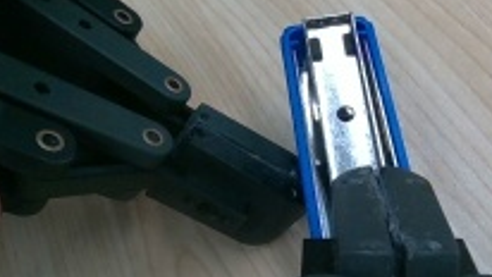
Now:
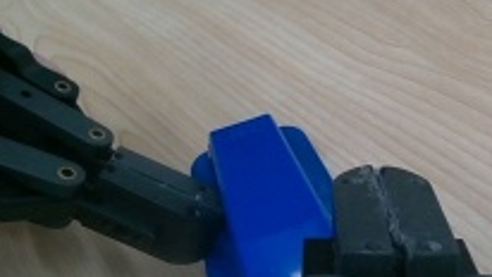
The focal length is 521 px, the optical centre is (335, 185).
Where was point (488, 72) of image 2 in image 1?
out of view
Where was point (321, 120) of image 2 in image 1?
out of view
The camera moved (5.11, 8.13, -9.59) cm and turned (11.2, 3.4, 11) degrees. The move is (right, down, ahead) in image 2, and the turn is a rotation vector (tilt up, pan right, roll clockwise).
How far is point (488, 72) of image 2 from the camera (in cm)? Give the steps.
Match in image 1: out of view, so can't triangulate
Estimated depth ~ 23.9 cm
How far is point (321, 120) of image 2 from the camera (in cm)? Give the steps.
Match in image 1: out of view, so can't triangulate
Estimated depth ~ 23.0 cm
